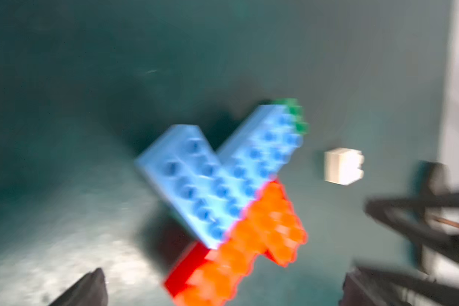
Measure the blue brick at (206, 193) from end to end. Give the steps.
Real size ≈ 6.4 cm
Edge pixels: (159, 138), (233, 224)
Apparent size = √((233 − 159)² + (224 − 138)²) = 113 px
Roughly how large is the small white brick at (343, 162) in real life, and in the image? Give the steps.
Real size ≈ 3.7 cm
Edge pixels: (343, 184), (344, 148)
Apparent size = √((344 − 343)² + (184 − 148)²) = 36 px
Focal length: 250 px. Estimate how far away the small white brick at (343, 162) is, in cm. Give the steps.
Depth = focal length × real size ÷ apparent size = 250 × 3.7 ÷ 36 = 25.7 cm
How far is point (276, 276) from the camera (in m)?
0.246
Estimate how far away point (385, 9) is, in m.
0.343
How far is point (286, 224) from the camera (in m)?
0.183
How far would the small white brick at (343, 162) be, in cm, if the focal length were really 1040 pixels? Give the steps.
Depth = focal length × real size ÷ apparent size = 1040 × 3.7 ÷ 36 = 106.9 cm
